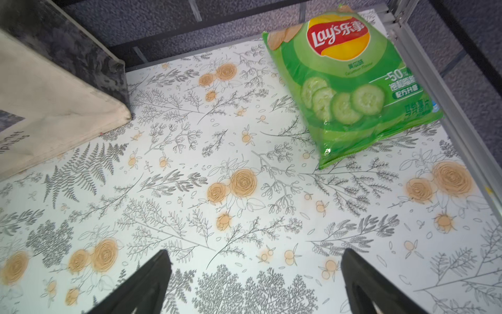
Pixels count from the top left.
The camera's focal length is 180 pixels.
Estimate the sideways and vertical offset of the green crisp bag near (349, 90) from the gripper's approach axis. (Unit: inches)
Right 4.5 inches / up 2.4 inches
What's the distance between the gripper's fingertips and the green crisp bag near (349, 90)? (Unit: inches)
About 8.1 inches
